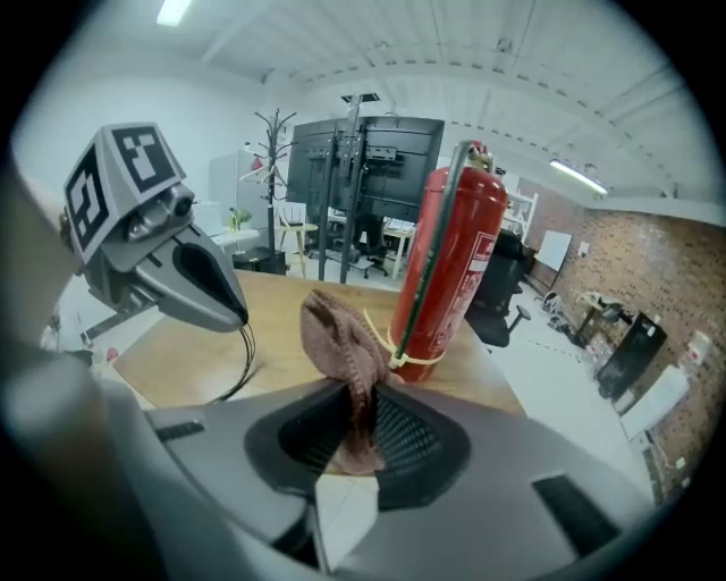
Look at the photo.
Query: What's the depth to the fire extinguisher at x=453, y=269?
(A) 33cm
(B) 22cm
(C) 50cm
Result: B
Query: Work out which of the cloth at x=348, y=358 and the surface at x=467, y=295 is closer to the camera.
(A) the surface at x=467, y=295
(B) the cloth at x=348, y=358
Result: B
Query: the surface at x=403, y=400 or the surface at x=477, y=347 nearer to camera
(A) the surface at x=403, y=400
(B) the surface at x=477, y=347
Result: A
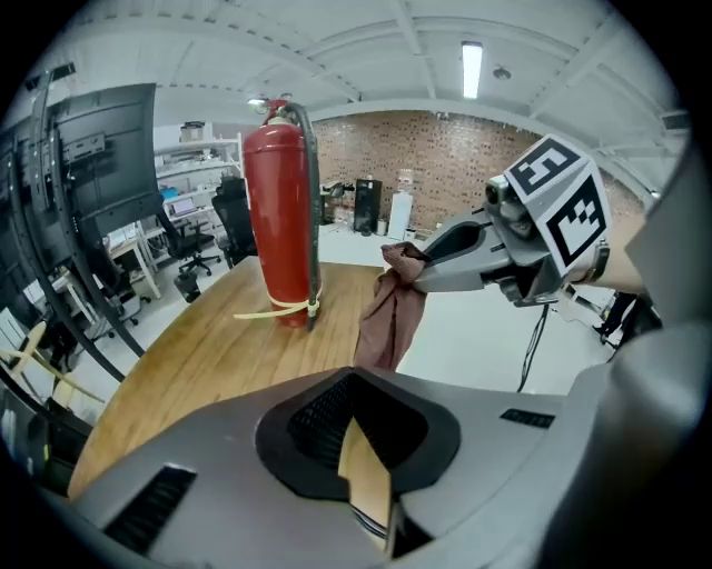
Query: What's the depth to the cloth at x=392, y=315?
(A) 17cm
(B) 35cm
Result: A
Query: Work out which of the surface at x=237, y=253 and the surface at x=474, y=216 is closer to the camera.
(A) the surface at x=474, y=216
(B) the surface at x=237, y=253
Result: A
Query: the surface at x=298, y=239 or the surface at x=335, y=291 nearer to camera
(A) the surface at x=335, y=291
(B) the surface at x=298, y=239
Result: B
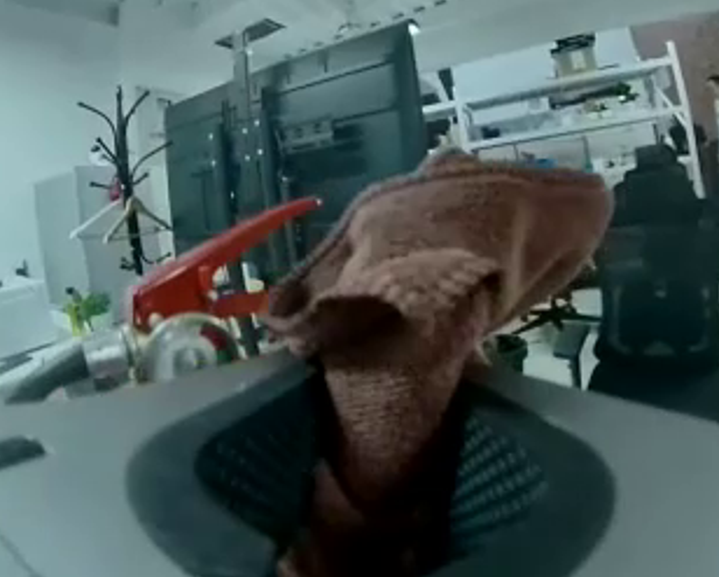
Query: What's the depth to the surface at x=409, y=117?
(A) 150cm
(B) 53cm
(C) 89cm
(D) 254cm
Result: C
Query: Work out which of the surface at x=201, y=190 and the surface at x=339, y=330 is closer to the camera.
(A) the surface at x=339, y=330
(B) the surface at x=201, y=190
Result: A
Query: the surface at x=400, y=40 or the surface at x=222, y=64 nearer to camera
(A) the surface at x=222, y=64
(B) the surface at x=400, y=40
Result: B
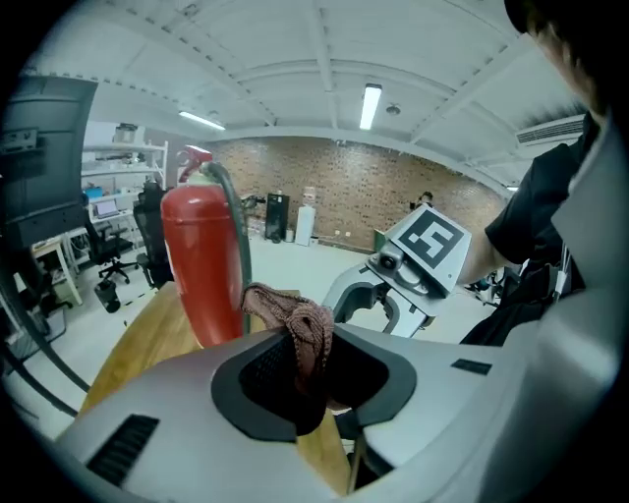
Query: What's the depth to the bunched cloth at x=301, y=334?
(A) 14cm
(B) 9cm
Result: B
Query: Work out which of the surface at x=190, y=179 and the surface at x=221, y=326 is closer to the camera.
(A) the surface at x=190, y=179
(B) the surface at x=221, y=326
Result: A
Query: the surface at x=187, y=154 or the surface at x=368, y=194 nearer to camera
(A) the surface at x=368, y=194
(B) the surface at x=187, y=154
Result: B
